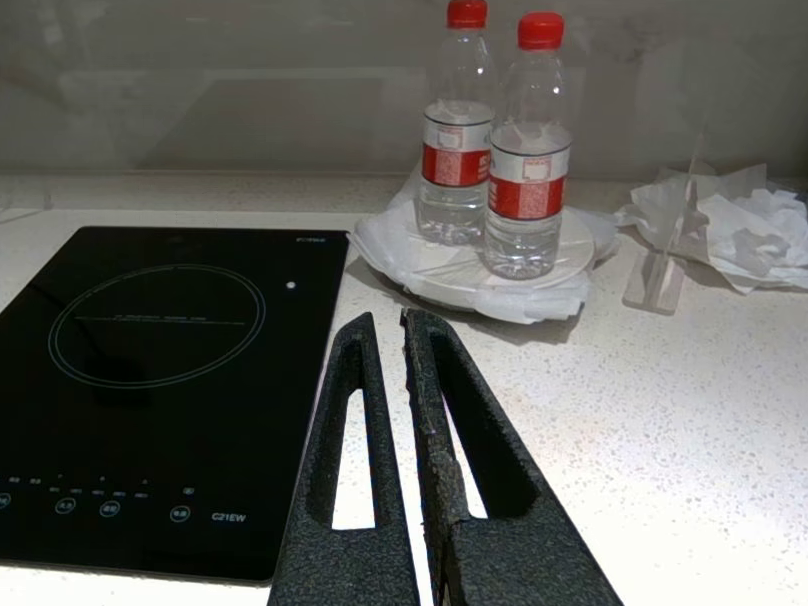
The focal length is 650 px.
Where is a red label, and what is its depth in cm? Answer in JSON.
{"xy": [530, 200], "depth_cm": 50.0}
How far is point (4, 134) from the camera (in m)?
0.721
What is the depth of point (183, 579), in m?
0.362
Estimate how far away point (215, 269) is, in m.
0.624
